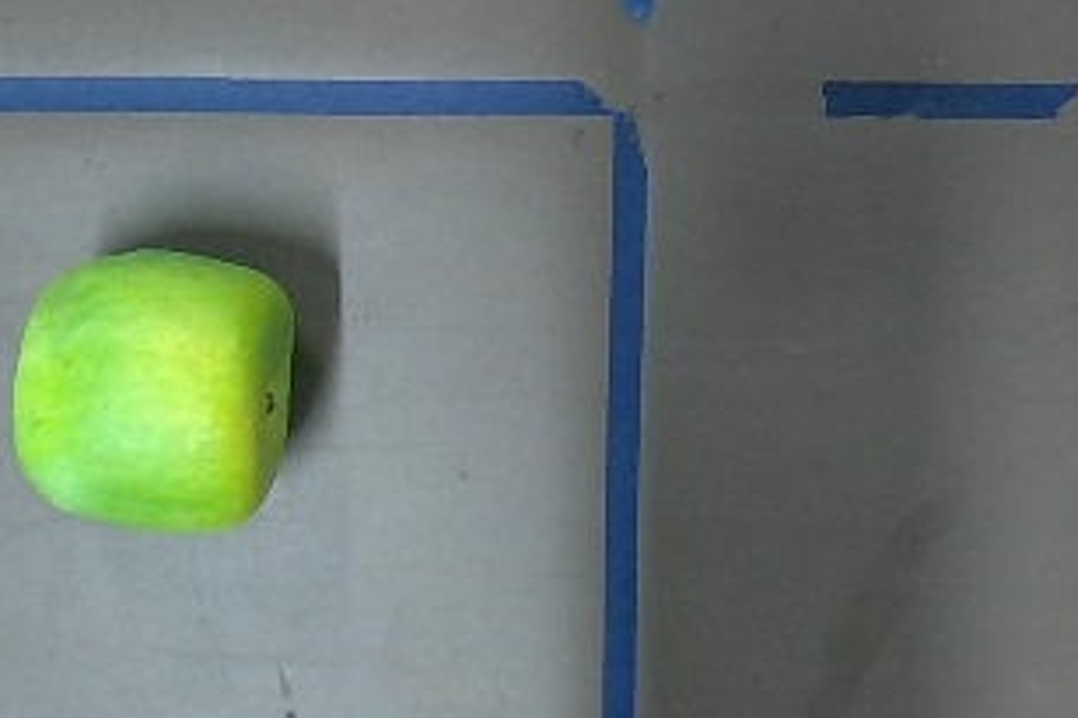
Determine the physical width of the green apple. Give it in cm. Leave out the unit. 7.1
